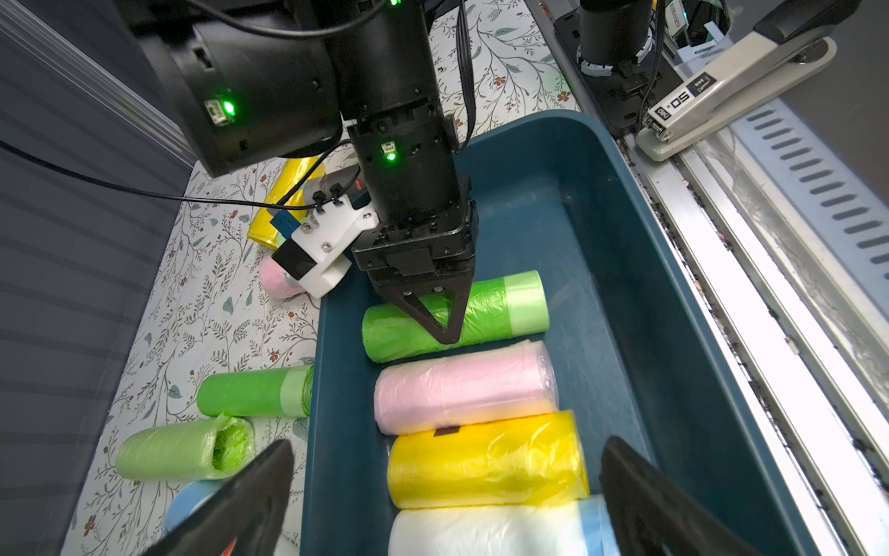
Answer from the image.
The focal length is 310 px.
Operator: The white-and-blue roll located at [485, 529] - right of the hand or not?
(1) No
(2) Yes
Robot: 2
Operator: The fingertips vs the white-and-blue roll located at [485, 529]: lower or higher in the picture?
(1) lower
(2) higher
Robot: 2
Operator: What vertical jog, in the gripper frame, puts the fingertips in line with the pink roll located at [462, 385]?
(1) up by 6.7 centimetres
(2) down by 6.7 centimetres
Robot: 2
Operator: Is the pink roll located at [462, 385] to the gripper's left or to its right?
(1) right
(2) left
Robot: 1
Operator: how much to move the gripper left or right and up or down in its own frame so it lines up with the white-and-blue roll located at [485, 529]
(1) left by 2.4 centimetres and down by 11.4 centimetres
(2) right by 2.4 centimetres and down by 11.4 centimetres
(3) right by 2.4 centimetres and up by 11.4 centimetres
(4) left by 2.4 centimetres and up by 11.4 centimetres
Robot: 2
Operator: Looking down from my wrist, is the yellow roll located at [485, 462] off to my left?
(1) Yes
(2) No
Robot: 2
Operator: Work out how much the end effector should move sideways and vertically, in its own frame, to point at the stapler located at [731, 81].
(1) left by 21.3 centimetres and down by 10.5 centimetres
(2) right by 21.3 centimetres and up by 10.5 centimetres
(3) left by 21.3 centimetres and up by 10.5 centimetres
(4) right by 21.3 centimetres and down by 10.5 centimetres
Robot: 2
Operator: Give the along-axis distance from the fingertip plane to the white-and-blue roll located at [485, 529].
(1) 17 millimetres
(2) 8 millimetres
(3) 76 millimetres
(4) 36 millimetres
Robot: 4
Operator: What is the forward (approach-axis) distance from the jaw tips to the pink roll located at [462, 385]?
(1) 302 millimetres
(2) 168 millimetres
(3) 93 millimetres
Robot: 3
